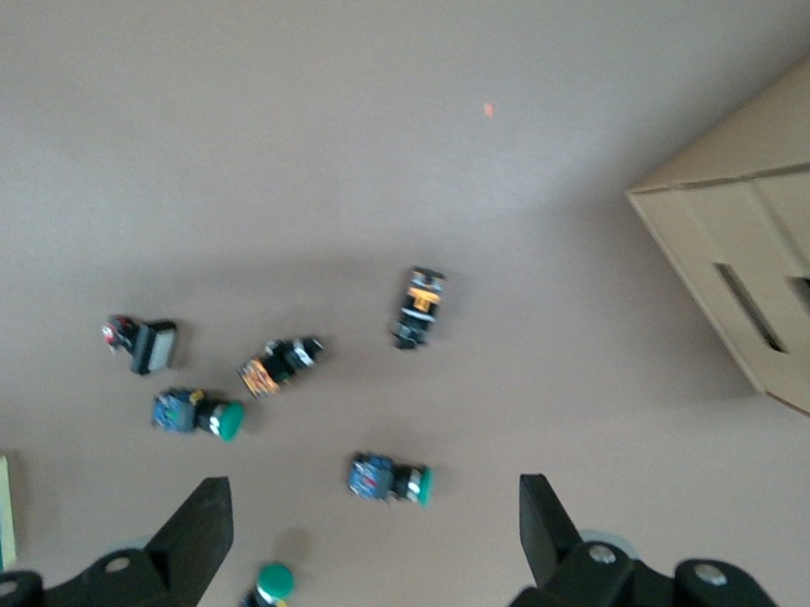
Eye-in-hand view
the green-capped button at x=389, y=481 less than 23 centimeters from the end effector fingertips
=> no
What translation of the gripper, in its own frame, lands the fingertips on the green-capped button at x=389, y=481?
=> left: 0.5 centimeters; down: 14.3 centimeters; forward: 29.1 centimeters
